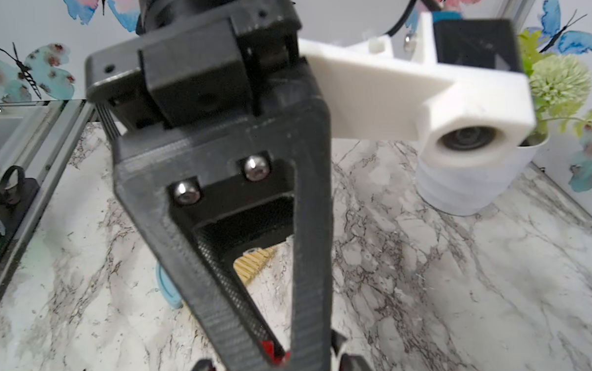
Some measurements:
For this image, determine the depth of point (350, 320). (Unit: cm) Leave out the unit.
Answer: 32.6
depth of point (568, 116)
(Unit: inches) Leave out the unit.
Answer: 14.6
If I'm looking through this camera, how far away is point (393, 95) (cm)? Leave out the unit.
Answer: 12.7
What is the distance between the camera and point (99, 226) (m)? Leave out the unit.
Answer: 0.371
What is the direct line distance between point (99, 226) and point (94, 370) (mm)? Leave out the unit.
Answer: 159
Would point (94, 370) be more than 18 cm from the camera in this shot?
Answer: Yes
